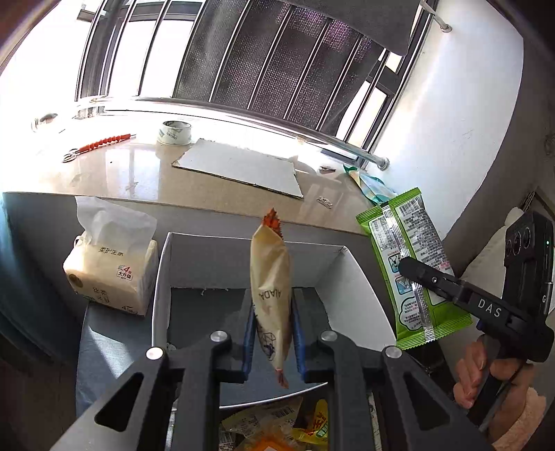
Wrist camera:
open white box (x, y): (354,274)
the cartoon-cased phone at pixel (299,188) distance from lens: cartoon-cased phone not visible
